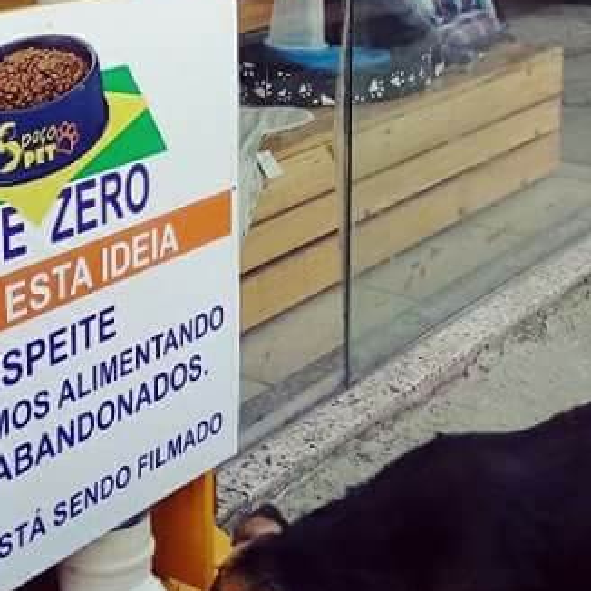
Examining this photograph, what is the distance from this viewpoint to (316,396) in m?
4.57

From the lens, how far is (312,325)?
460 cm

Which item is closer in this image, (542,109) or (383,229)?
(383,229)

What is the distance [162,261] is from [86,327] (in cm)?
23

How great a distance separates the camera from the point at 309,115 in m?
4.54

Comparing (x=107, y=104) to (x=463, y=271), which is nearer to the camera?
(x=107, y=104)

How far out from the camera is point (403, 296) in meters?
5.03

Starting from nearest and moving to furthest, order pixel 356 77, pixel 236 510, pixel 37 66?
pixel 37 66 → pixel 236 510 → pixel 356 77

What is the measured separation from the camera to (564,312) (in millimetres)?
5415

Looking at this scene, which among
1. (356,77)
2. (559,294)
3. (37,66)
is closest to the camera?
(37,66)

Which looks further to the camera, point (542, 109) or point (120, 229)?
point (542, 109)

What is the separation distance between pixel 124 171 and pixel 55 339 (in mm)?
329

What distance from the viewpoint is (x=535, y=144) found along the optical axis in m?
5.83

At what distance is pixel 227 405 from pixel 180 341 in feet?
0.86

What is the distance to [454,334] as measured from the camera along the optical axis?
16.7 feet

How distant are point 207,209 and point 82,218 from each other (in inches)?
14.8

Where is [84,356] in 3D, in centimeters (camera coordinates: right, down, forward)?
(-37, 11, 281)

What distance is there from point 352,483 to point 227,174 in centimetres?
127

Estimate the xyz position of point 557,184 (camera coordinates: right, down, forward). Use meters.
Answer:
(0.96, -0.41, 5.96)

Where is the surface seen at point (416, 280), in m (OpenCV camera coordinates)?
(0.38, -0.05, 5.12)

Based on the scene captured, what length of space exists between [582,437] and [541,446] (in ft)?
0.29

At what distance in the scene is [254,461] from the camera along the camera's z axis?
4.15m

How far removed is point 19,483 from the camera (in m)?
2.72
